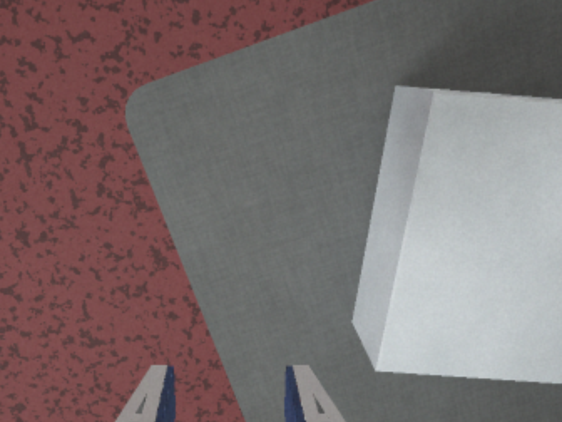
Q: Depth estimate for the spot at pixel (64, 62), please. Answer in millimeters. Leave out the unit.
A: 188
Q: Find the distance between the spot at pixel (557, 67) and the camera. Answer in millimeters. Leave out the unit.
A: 210
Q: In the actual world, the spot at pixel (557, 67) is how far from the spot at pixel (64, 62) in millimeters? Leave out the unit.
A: 190
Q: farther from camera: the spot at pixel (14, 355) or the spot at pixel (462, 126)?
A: spot at pixel (14, 355)
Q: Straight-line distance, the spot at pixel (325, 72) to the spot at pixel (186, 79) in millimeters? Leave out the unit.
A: 54
